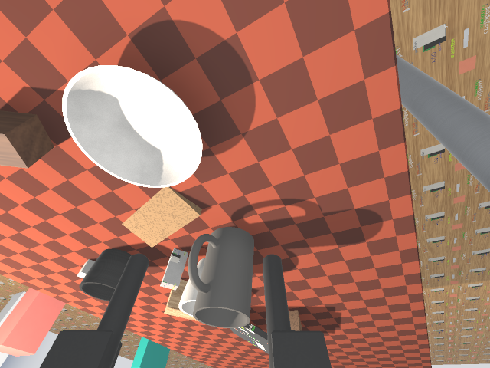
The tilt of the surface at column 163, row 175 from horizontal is 57°.
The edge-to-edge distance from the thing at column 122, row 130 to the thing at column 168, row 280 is 161 millimeters.
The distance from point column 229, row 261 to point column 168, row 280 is 111 millimeters.
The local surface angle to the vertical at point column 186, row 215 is 79°.
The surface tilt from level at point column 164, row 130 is 0°.
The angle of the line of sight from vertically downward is 42°.
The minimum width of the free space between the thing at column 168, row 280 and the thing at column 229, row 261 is 49 millimeters.
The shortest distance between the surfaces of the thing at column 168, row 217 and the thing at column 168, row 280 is 30 millimeters.
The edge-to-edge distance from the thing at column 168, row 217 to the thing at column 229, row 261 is 22 millimeters.
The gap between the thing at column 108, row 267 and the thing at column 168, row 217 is 65 millimeters.
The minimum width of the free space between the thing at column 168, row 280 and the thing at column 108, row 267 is 69 millimeters.
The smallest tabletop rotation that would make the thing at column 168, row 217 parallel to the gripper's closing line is 45°.
